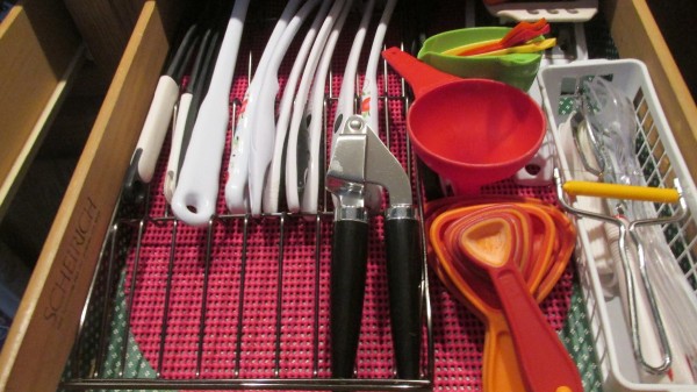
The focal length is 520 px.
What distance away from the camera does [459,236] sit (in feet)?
1.44

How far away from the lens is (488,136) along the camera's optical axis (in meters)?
0.52

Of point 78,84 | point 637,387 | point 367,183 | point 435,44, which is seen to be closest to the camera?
point 637,387

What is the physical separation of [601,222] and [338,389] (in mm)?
284

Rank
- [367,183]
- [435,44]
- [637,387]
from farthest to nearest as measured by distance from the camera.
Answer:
[435,44] → [367,183] → [637,387]

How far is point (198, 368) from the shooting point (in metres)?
0.45

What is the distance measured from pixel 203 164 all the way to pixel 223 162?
0.17 ft

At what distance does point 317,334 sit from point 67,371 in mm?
211

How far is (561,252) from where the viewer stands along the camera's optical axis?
0.47 meters

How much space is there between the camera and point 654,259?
0.45 metres

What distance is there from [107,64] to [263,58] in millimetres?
241

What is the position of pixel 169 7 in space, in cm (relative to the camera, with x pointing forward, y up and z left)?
(62, 22, 21)

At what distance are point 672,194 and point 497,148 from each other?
6.0 inches

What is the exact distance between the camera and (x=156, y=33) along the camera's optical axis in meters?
0.59

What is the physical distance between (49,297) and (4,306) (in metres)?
0.67

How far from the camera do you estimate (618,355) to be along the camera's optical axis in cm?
44

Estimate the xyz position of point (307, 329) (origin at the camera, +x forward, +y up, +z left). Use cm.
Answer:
(47, -12, 4)

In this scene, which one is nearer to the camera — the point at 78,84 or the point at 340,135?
the point at 340,135

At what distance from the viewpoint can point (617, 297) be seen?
46 cm

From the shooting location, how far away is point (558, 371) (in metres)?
0.38

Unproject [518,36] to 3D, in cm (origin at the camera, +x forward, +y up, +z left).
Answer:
(54, 17, -18)

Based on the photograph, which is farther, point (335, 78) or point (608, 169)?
point (335, 78)

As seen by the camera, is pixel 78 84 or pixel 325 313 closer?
pixel 325 313
